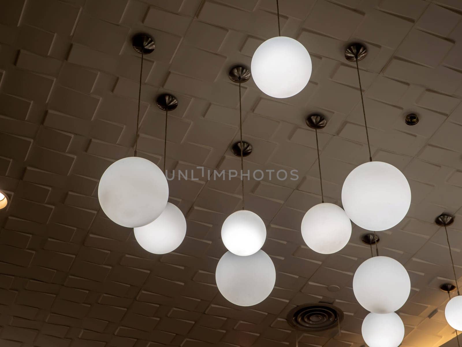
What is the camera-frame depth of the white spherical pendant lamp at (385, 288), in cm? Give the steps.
Opposite edges: (352, 284), (410, 284)
Physical span parallel to the image plane ≈ 25.6 cm
Apparent span = 410 - 352 = 58 px
Focal length ≈ 520 px
Distance from the camera = focal length × physical span / apparent span = 520 × 25.6 / 58 = 229.5 cm
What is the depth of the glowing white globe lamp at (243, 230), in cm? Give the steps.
Opposite edges: (243, 209), (243, 256)
Physical span parallel to the image plane ≈ 19.2 cm
Apparent span = 256 - 209 = 47 px
Distance from the camera = focal length × physical span / apparent span = 520 × 19.2 / 47 = 212.4 cm
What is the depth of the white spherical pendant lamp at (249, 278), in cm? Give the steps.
Opposite edges: (215, 278), (276, 278)
Physical span parallel to the image plane ≈ 25.1 cm
Apparent span = 276 - 215 = 61 px
Distance from the camera = focal length × physical span / apparent span = 520 × 25.1 / 61 = 214.0 cm
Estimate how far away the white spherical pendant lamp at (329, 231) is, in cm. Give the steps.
Opposite edges: (325, 202), (325, 254)
Physical span parallel to the image plane ≈ 22.4 cm
Apparent span = 254 - 202 = 52 px
Distance from the camera = focal length × physical span / apparent span = 520 × 22.4 / 52 = 224.0 cm
